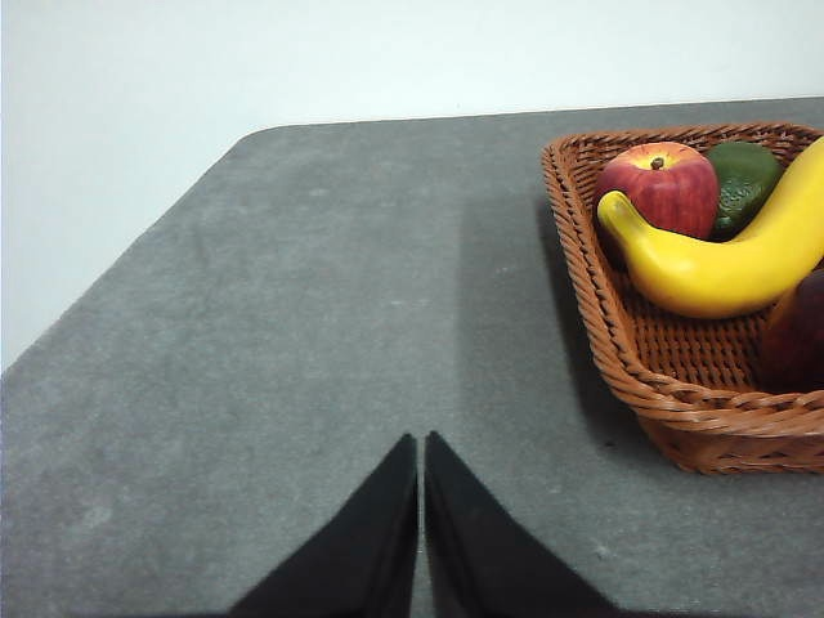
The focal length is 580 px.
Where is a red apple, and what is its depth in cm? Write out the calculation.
Location: (667, 179)
Edges: (606, 167), (717, 199)
Apparent size = √((717 - 606)² + (199 - 167)²) = 116 px
Actual size ≈ 6.3 cm
Depth = focal length × actual size / apparent size = 580 × 6.3 / 116 = 31.5 cm
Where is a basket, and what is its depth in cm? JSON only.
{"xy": [751, 434], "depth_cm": 19.6}
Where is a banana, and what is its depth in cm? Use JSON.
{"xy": [693, 277], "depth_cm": 28.4}
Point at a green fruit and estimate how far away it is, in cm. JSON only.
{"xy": [748, 170], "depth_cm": 35.7}
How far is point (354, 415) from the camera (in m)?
0.29
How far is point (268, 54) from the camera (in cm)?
67.6
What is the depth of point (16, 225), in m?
0.80
